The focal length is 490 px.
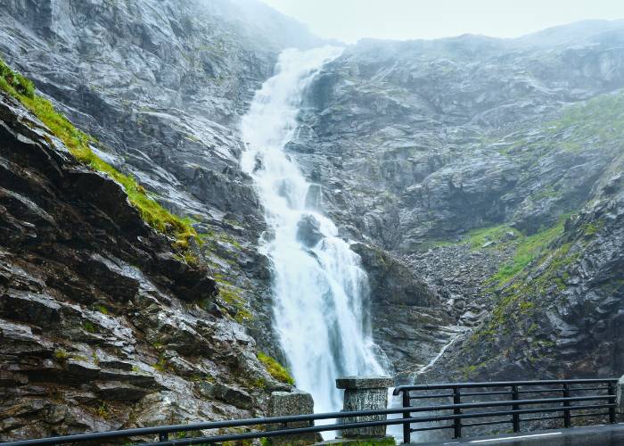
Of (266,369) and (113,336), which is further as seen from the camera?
(266,369)

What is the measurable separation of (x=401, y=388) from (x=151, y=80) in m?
62.5

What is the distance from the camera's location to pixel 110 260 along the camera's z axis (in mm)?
16047

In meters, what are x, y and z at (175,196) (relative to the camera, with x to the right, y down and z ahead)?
(-11.96, -2.30, 42.69)

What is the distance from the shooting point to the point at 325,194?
192 ft

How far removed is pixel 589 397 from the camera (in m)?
12.9

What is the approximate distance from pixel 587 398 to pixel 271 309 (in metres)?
25.6

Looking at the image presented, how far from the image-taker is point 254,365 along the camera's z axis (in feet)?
56.2

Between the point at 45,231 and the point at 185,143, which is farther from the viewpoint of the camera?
the point at 185,143

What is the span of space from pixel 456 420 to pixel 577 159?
195ft

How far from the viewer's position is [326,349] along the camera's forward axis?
3619 centimetres

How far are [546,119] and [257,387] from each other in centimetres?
7420

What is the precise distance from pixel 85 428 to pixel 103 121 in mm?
43164

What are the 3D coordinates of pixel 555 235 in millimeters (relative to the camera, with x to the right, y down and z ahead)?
(25468, 1257, 51031)

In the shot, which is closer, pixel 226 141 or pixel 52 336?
pixel 52 336

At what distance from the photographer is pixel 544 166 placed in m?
63.8

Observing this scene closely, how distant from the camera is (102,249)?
52.9 feet

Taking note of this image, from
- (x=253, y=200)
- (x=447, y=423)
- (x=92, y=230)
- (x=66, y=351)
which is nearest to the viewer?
(x=66, y=351)

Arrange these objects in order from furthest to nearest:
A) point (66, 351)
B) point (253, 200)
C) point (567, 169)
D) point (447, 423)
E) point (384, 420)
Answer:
point (567, 169) > point (253, 200) > point (447, 423) > point (66, 351) > point (384, 420)

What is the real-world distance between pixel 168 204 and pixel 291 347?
51.6 feet

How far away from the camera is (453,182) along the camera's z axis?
68.0m

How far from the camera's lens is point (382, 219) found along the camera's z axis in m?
63.0

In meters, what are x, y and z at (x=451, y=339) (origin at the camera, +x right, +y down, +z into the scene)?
(12.10, 10.09, 42.38)
